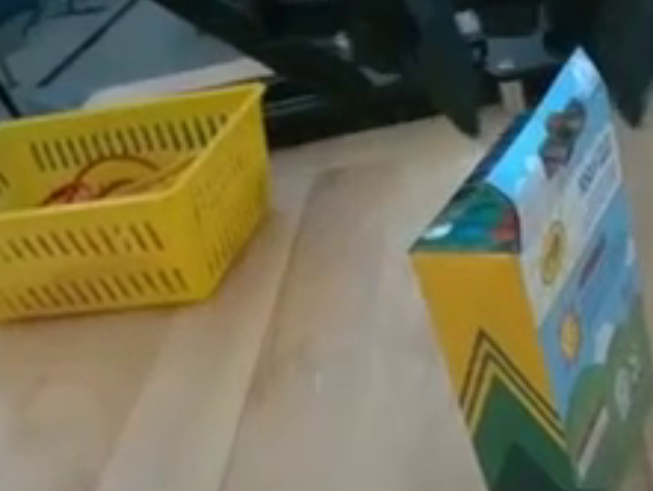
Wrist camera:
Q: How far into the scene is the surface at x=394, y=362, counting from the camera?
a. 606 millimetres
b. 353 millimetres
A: b.
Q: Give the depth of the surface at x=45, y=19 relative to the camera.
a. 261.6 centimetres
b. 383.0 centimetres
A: b.
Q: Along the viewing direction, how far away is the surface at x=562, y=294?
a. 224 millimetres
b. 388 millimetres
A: a.
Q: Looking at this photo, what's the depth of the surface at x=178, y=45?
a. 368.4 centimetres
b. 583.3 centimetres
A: a.
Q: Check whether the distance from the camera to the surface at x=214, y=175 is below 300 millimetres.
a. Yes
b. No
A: b.
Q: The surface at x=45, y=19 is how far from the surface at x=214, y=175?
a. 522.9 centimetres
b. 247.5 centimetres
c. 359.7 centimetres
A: c.
